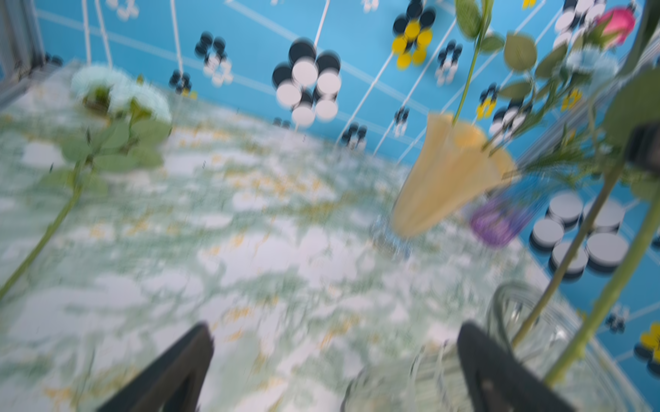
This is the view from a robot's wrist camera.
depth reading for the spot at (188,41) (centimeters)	45.4
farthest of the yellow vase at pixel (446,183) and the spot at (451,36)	spot at (451,36)
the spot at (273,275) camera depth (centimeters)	34.8
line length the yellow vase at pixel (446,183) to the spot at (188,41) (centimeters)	50.4
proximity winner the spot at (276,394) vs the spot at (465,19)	spot at (276,394)
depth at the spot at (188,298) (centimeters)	28.5
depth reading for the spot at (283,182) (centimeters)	47.6
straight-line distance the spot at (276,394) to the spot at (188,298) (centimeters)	13.3
